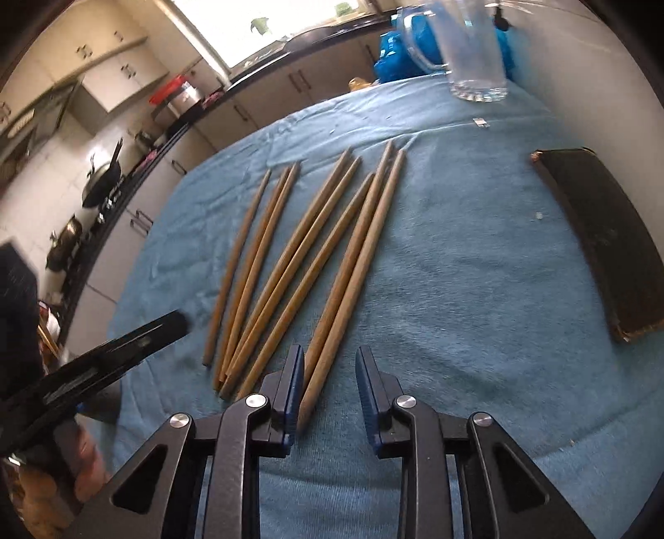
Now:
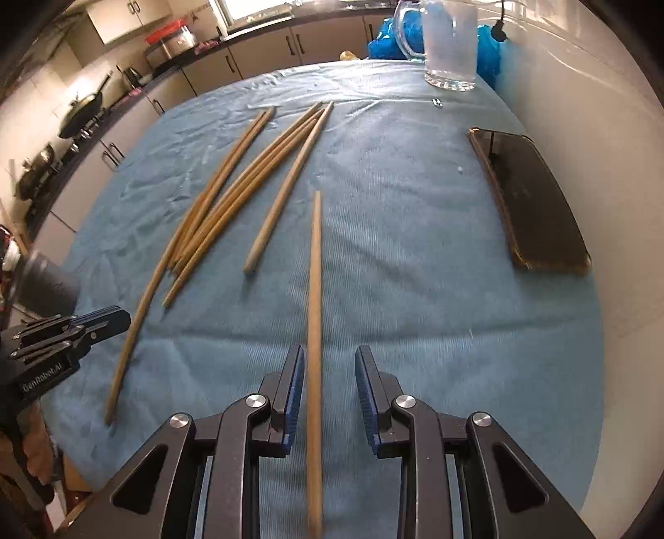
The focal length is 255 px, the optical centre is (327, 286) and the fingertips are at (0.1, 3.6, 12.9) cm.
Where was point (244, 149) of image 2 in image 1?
[274, 223]
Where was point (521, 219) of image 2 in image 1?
[615, 275]
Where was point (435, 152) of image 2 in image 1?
[503, 197]
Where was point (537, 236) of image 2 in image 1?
[633, 294]
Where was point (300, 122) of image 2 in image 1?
[333, 181]
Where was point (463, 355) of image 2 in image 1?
[562, 468]
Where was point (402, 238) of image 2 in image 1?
[495, 337]
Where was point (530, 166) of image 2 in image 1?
[607, 191]
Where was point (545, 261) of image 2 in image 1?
[642, 325]
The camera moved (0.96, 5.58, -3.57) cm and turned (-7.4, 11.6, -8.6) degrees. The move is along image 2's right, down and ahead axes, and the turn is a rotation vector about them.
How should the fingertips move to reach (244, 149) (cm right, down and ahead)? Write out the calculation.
Same point in image 1: (274, 223)
Lens distortion: too large to triangulate
Depth ≈ 24.2 cm
Right of the camera ≈ -9.1 cm
Down from the camera ≈ -15.2 cm
From the fingertips = (right, down, depth) - fingertips = (-9.1, -15.2, 24.2) - (0.1, 3.6, 12.9) = (-9.2, -18.8, 11.3) cm
Between the fingers? no
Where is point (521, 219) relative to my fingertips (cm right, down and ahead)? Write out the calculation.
Same point in image 1: (615, 275)
Lens distortion: too large to triangulate
Depth ≈ 14.3 cm
Right of the camera ≈ 14.4 cm
Down from the camera ≈ -5.0 cm
From the fingertips = (right, down, depth) - fingertips = (14.4, -5.0, 14.3) - (0.1, 3.6, 12.9) = (14.3, -8.6, 1.4) cm
Between the fingers? no
